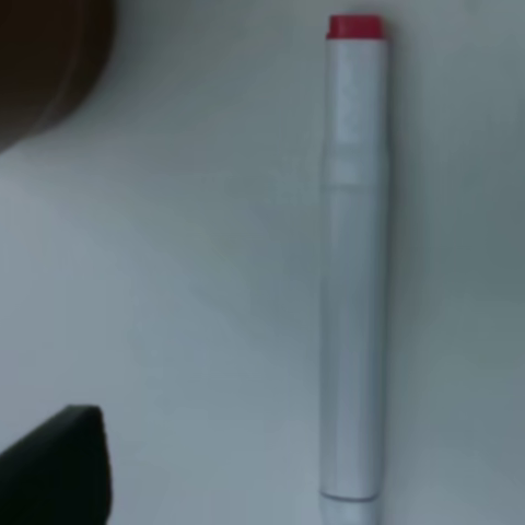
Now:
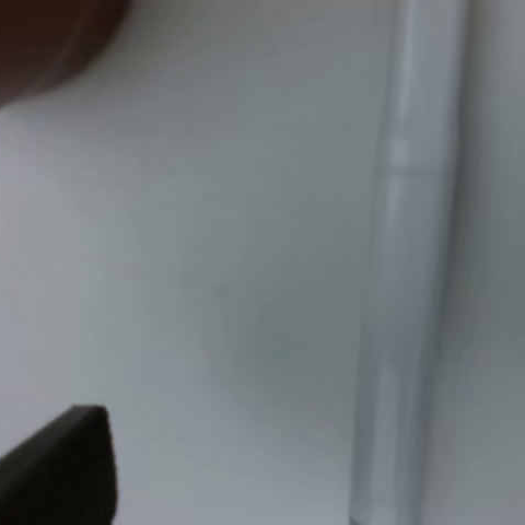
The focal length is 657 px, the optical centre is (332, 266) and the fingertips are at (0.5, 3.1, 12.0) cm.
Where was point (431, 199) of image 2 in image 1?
[367, 211]
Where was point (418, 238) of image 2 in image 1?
[358, 246]
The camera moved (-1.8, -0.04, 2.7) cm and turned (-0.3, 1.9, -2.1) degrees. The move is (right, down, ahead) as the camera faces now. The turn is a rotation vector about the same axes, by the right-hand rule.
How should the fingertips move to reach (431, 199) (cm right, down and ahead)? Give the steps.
Match in image 1: (367, 211)
Lens distortion: small
Corrected for the turn = (367, 211) rotated by (0.3, -1.9, 2.1) degrees = (347, 209)
Shift in x = 347 - 431 = -84 px
Pixels from centre = 347 - 332 = 15 px
Depth = (focal length × move right - pixels from centre × move ahead) / shift = (657 × (-1.8) - 15 × 2.7) / (-84) = (-1182.6 - 40.5) / (-84) = -1223.1 / (-84) = 14.6 cm
Right of the camera = (x - centre x) × depth / focal length = (431 - 332) × 14.6 / 657 = 2.2 cm
Down from the camera = (y - centre y) × depth / focal length = (199 - 266) × 14.6 / 657 = -1.5 cm
From the fingertips = (right, down, depth) - fingertips = (2.2, -1.5, 14.6) - (0.5, 3.1, 12.0) = (1.7, -4.6, 2.6) cm
Would closing now pinch that exact spot? no
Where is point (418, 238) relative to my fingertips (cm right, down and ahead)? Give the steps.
Match in image 1: (358, 246)
Lens distortion: small
Corrected for the turn = (358, 246) rotated by (0.3, -1.9, 2.1) degrees = (337, 243)
Shift in x = 337 - 418 = -81 px
Pixels from centre = 337 - 332 = 5 px
Depth = (focal length × move right - pixels from centre × move ahead) / shift = (657 × (-1.8) - 5 × 2.7) / (-81) = (-1182.6 - 13.5) / (-81) = -1196.1 / (-81) = 14.8 cm
Right of the camera = (x - centre x) × depth / focal length = (418 - 332) × 14.8 / 657 = 1.9 cm
Down from the camera = (y - centre y) × depth / focal length = (238 - 266) × 14.8 / 657 = -0.6 cm
From the fingertips = (right, down, depth) - fingertips = (1.9, -0.6, 14.8) - (0.5, 3.1, 12.0) = (1.4, -3.7, 2.8) cm
Would closing now pinch that exact spot? no
